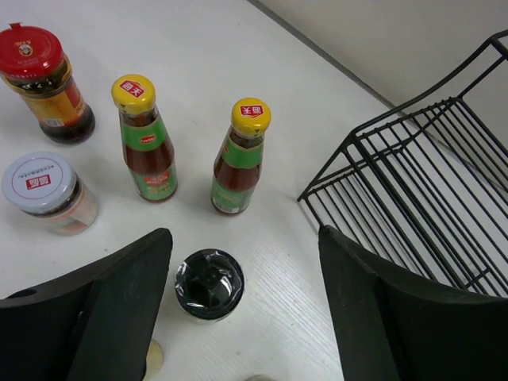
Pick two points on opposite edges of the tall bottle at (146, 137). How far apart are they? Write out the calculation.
True size ≈ 4.1 cm
Endpoints: (122, 142), (167, 133)
Apparent size = √((167 - 122)² + (142 - 133)²) = 46 px
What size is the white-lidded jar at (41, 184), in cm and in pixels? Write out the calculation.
True size ≈ 10.2 cm
Endpoints: (17, 160), (85, 228)
Apparent size = √((85 - 17)² + (228 - 160)²) = 96 px
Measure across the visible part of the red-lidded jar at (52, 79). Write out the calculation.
True size ≈ 5.6 cm
Endpoints: (21, 95), (71, 70)
Apparent size = √((71 - 21)² + (95 - 70)²) = 56 px
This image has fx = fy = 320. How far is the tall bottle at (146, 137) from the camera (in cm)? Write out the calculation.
Distance = focal length · true size / apparent size = 320 · 4.1 / 46 = 28.5 cm
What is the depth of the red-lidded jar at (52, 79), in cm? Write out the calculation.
Distance = focal length · true size / apparent size = 320 · 5.6 / 56 = 32.0 cm
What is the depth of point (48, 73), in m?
0.31
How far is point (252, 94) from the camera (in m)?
0.51
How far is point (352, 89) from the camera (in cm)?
55.0
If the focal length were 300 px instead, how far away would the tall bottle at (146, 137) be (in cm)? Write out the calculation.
Distance = focal length · true size / apparent size = 300 · 4.1 / 46 = 26.7 cm
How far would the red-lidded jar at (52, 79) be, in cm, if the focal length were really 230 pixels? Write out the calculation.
Distance = focal length · true size / apparent size = 230 · 5.6 / 56 = 23.0 cm
